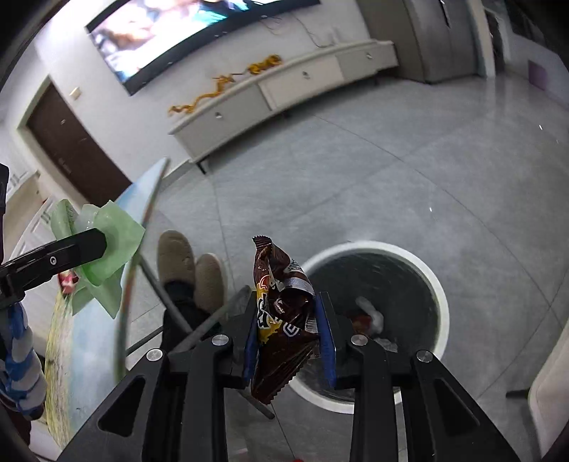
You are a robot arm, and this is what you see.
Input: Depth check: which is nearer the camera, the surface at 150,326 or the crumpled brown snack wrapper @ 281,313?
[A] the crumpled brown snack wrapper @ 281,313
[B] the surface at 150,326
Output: A
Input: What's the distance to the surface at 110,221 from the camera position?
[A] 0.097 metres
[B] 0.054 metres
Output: A
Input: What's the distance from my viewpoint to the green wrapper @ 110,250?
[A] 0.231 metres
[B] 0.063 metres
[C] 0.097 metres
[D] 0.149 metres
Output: C
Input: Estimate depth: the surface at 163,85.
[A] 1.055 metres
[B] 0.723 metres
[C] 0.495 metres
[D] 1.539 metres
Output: A
